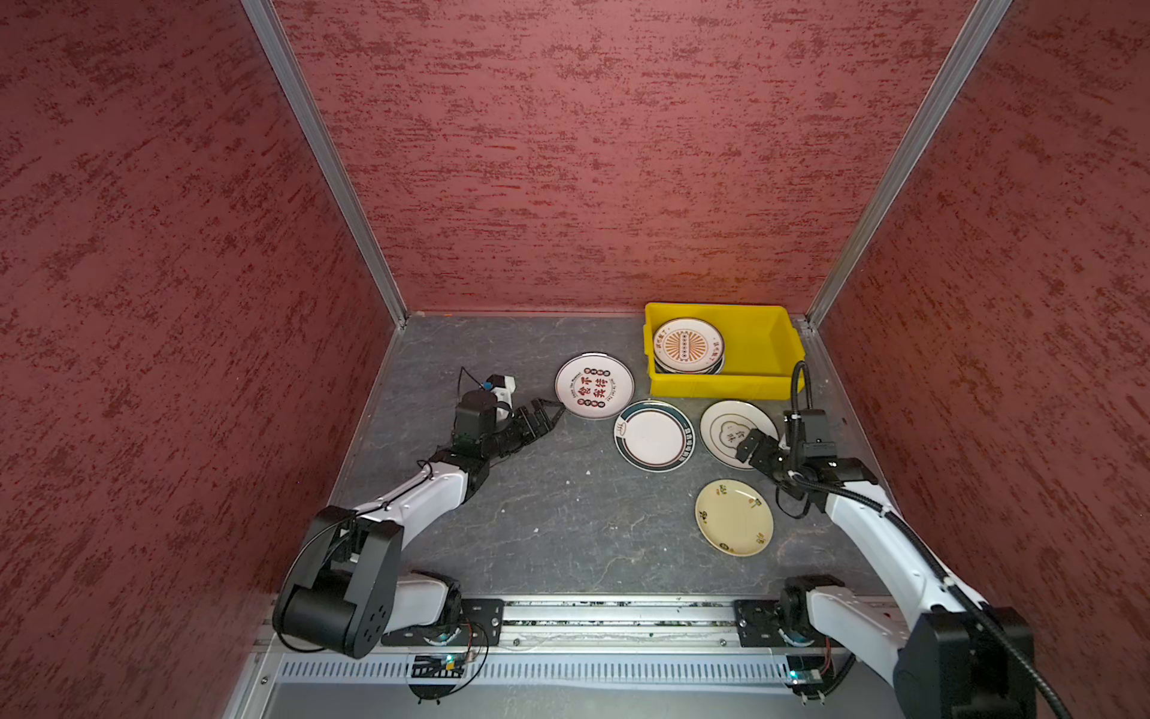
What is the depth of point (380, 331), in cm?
118.9
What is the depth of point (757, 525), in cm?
86.5
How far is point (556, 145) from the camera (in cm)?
90.3
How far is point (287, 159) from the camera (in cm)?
81.9
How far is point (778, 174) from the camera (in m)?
0.959
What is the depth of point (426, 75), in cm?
80.3
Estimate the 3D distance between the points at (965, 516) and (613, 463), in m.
0.650
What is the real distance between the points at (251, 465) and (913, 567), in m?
0.943
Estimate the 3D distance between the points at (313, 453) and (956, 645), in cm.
102.7
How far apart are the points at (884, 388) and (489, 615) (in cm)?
96.1
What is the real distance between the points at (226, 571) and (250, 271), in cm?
47.7
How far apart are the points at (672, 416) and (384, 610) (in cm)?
71.6
